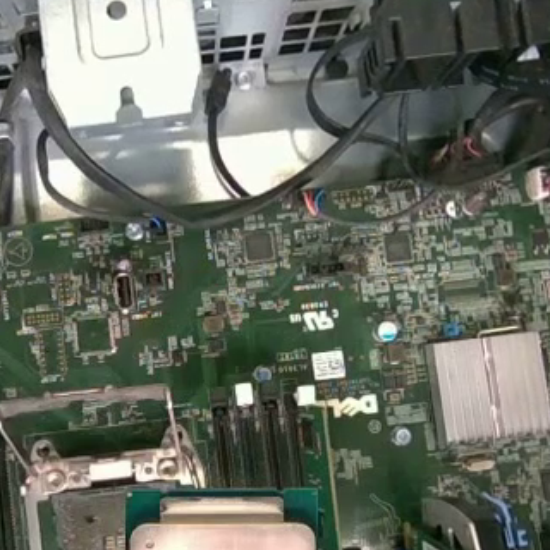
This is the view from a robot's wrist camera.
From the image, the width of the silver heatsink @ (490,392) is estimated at 4.5 cm.
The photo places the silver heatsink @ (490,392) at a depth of 27.4 cm.
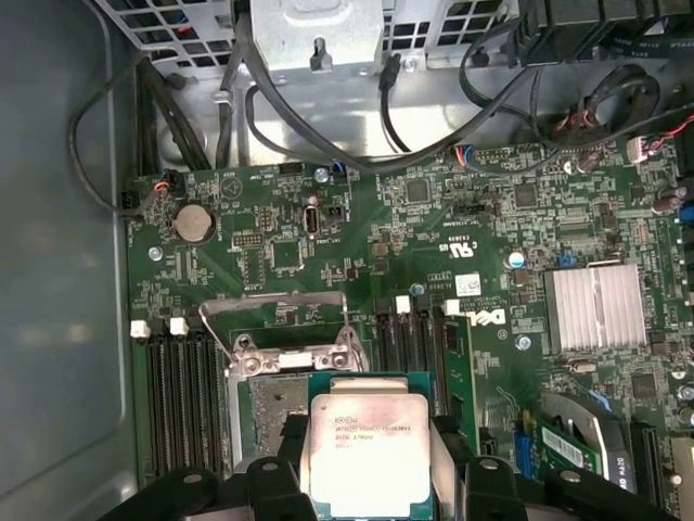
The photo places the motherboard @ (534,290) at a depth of 22.8 cm.
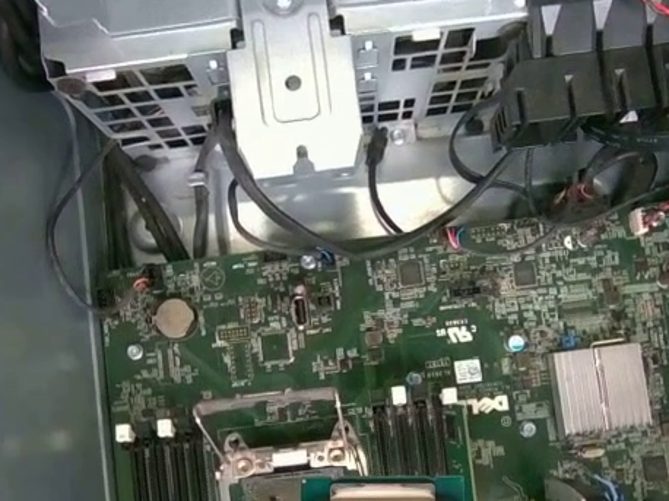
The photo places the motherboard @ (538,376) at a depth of 29.5 cm.
